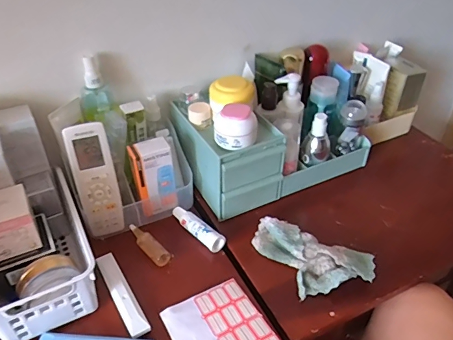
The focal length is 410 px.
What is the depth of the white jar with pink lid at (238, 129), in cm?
55.1
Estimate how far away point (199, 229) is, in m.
0.570
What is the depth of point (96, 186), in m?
0.547
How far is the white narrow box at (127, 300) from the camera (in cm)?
49.7
